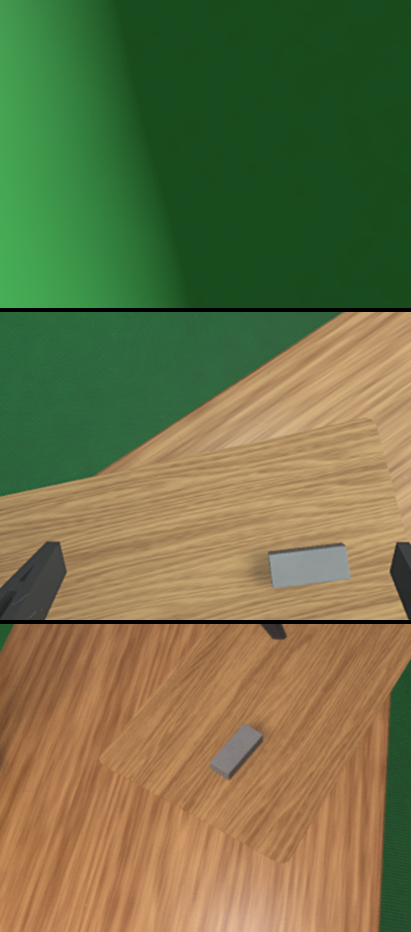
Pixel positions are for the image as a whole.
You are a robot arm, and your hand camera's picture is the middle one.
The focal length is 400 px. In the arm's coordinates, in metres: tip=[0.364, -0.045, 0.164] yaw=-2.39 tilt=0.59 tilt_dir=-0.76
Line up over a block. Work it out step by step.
Block: at (308, 566)
Going straight down, the gripper lands at: (244, 501)
Gap right in the image ~ 0.056 m
Gap up in the image ~ -0.052 m
Image right, in the arm's axes = (cos(yaw), sin(yaw)) = (cos(-2.39), sin(-2.39)) = (-0.731, -0.683)
Image up, in the arm's axes = (-sin(yaw), cos(yaw)) = (0.683, -0.731)
Move = gap right * image right + gap up * image up = 0.056 * (-0.731, -0.683) + (-0.052) * (0.683, -0.731) = (-0.076, 0.000) m
Goal = tip + move = (0.364, -0.045) + (-0.076, 0.000) = (0.288, -0.045) m
Length of the move = sqrt((-0.076)**2 + 0.000**2) = 0.076 m
Lined up to begin with (within 0.02 m)? 0.076 >= 0.02, so no
